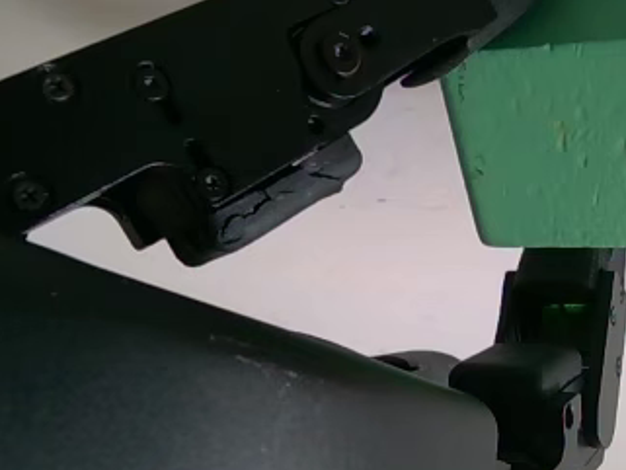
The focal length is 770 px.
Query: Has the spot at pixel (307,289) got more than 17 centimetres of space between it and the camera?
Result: yes
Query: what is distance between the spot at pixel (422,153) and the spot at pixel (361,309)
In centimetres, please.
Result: about 12.9 centimetres
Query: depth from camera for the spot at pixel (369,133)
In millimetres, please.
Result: about 240 millimetres
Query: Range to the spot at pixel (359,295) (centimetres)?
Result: about 34.2 centimetres
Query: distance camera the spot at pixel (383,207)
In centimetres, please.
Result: about 27.4 centimetres
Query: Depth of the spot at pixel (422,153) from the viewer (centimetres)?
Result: about 23.9 centimetres
